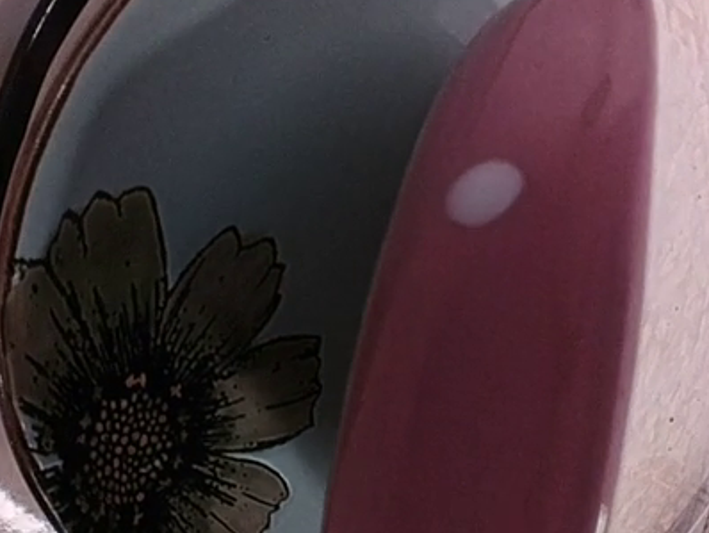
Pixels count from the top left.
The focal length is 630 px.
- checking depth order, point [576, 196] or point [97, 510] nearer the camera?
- point [576, 196]
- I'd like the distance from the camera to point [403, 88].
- 13.0 centimeters
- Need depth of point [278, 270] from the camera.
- 13.4 centimeters
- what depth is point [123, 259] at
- 10.8 centimeters
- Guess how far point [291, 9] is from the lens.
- 11.1 centimeters
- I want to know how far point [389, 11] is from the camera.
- 12.1 centimeters
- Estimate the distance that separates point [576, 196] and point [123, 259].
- 7.9 centimeters
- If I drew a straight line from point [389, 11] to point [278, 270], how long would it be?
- 5.9 centimeters
